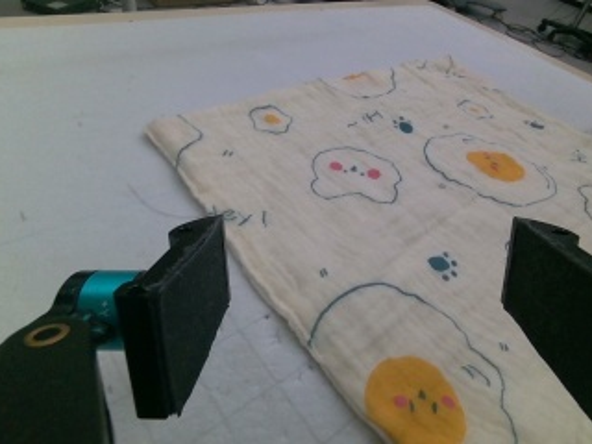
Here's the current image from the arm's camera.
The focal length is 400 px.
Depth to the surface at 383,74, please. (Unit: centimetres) roughly 33.1 centimetres
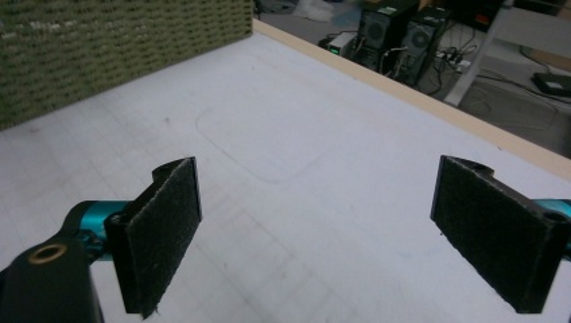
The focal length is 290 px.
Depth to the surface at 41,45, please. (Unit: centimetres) roughly 30.0 centimetres
